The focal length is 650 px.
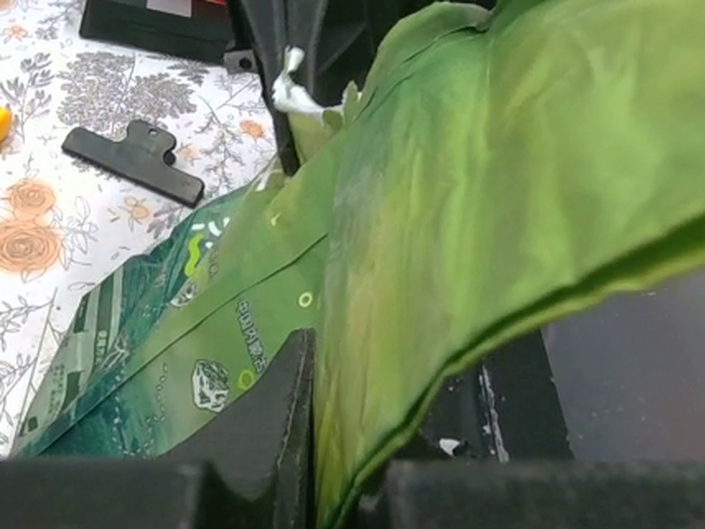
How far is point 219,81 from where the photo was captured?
0.56 metres

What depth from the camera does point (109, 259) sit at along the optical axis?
0.39 metres

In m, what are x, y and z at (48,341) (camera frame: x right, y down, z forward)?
(-0.165, 0.042, 0.342)

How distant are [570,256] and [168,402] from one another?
0.451 ft

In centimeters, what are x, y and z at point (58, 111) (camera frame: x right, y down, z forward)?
(-21.5, -11.2, 46.3)

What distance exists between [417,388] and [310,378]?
4.0 centimetres

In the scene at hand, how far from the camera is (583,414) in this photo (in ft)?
1.46

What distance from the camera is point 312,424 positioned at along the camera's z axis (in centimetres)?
9.2

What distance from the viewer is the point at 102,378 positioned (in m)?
0.20

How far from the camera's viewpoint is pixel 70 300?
1.195 ft

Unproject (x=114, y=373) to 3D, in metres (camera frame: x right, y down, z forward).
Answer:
(-0.074, 0.034, 0.198)

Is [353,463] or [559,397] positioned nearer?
[353,463]

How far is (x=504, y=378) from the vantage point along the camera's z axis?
1.448 feet

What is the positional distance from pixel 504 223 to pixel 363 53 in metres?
0.20

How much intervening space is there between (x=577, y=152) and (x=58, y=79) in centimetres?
50.3

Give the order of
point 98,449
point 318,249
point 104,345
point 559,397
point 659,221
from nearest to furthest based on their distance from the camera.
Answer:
point 659,221 < point 318,249 < point 98,449 < point 104,345 < point 559,397

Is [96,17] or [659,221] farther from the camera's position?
[96,17]

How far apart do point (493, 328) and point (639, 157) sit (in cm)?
2.2

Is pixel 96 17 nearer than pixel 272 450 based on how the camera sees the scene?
No

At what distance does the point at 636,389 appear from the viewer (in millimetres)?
481

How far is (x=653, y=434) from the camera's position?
456 millimetres

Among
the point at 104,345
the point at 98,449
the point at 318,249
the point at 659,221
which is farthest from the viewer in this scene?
the point at 104,345

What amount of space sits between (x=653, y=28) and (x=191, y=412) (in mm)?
139
